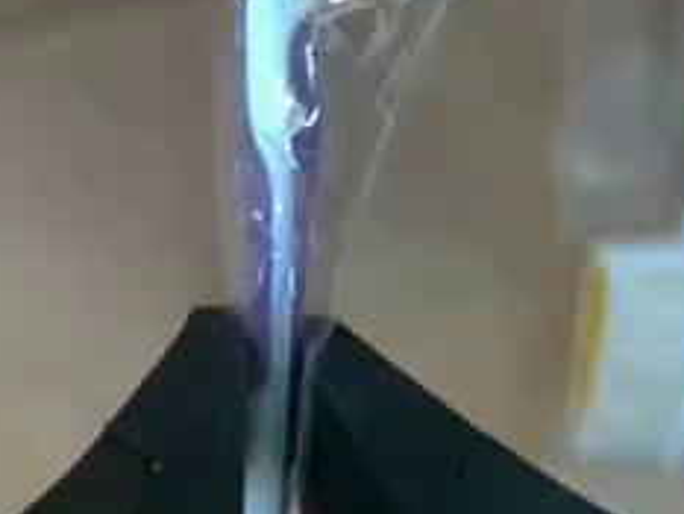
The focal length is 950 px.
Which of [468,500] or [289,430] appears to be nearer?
[468,500]

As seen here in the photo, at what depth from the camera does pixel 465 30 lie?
0.10 metres

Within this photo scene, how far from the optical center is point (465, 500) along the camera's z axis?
66mm

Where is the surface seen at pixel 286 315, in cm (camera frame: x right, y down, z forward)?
(-0.6, 0.6, 10.1)

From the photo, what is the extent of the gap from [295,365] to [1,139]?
4.1 centimetres

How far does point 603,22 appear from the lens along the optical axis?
0.11m

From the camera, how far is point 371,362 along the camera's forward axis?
9.0 centimetres

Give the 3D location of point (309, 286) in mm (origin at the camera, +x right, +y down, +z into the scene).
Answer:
(-4, 3, 112)

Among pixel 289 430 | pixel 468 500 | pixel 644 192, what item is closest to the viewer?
pixel 468 500

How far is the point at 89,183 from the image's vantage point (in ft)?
0.34

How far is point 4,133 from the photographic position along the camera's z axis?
0.10 meters

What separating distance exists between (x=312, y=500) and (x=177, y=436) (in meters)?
0.02

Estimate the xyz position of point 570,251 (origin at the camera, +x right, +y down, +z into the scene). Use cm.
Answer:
(2.6, -0.1, 12.0)

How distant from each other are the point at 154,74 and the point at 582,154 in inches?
1.95

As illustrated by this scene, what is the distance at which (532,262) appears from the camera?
0.395ft

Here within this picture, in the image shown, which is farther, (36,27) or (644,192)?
(644,192)

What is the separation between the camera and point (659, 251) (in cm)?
12.0

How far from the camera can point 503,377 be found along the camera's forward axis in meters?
0.13

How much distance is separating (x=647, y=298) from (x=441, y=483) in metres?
0.06

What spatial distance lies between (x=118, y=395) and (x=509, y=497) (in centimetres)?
6.8

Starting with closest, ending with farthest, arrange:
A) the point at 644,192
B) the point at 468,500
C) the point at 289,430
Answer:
the point at 468,500
the point at 289,430
the point at 644,192

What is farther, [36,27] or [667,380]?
[667,380]
